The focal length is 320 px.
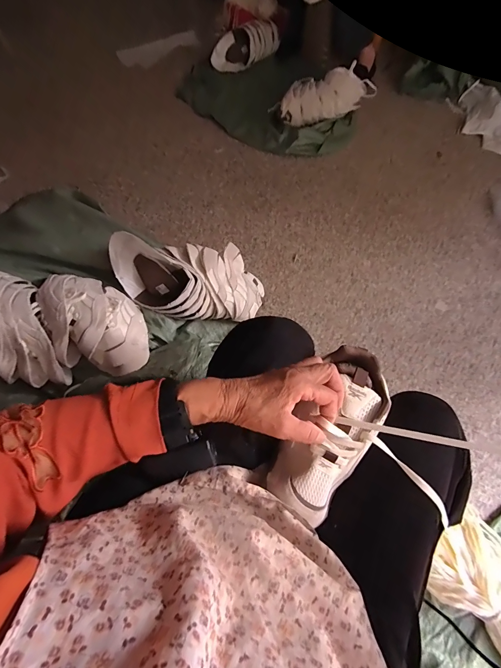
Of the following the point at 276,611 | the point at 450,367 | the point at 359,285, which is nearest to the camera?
the point at 276,611

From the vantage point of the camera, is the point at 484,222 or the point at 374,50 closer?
the point at 484,222

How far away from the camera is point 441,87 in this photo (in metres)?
1.400

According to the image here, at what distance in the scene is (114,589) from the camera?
200 millimetres

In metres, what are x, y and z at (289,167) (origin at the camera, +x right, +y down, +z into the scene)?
(0.151, -0.641, 1.236)

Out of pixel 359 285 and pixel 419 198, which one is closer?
pixel 359 285

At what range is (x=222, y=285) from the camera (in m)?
0.789

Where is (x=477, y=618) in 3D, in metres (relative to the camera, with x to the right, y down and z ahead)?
(0.453, 0.568, 0.640)

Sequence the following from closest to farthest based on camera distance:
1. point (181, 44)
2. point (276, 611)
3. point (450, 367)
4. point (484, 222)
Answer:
point (276, 611), point (450, 367), point (484, 222), point (181, 44)

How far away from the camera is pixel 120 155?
1242 millimetres

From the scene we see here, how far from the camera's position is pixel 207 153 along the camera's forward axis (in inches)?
49.99

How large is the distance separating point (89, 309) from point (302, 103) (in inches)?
44.59

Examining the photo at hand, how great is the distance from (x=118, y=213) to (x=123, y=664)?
117.7 cm

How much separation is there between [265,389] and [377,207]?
3.496 ft

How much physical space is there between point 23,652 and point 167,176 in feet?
4.238

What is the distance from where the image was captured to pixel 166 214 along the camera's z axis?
112.0 cm

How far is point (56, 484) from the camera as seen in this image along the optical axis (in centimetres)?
27.8

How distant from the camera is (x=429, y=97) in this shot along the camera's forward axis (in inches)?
55.75

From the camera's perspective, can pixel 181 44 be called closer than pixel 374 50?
No

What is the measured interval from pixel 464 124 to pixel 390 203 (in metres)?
0.596

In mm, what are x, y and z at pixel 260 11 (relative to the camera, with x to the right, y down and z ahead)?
(50, -1557, 1552)

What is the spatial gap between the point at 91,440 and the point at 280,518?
0.209 meters

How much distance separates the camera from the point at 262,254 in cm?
104.4
